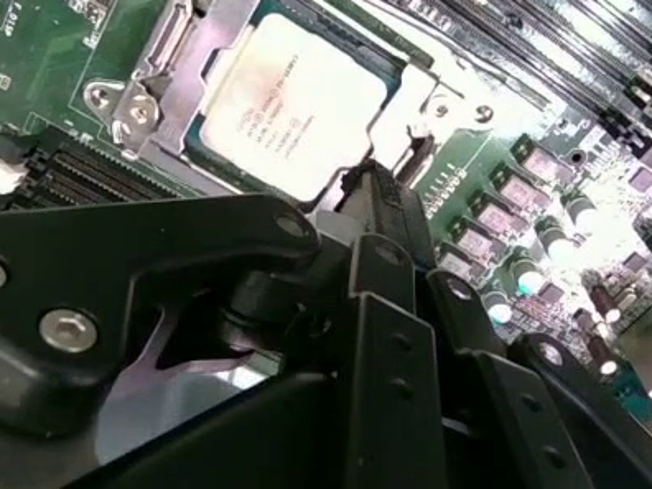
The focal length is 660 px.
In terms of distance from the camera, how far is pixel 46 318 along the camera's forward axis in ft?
0.240

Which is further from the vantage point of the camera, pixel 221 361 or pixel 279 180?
pixel 279 180

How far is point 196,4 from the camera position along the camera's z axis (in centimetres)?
17.2

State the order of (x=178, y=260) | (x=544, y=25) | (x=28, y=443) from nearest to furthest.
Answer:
(x=28, y=443) < (x=178, y=260) < (x=544, y=25)

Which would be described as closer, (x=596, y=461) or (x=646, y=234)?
(x=596, y=461)

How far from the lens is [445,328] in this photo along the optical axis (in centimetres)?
11.3

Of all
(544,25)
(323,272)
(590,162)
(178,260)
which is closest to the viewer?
(178,260)

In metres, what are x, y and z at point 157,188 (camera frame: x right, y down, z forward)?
(-0.052, -0.017, 0.202)

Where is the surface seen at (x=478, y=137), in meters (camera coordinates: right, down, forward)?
(0.045, -0.031, 0.191)

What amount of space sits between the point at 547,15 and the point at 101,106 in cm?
12.6

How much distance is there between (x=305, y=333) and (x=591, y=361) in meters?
0.159

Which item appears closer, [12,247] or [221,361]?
[12,247]

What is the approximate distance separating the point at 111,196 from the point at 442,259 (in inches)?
4.12

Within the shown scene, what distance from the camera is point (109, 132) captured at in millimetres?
189

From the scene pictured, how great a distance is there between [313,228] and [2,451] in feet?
0.210

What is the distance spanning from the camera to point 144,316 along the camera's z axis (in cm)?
9.5

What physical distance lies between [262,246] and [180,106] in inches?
3.56

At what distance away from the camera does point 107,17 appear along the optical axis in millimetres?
177

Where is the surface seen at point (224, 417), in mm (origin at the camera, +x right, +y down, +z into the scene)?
(-12, 21, 77)

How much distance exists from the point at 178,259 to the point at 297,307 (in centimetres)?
2.6

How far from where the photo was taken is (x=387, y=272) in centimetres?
11.7

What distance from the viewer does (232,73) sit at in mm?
176

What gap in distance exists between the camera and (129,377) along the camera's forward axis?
96mm
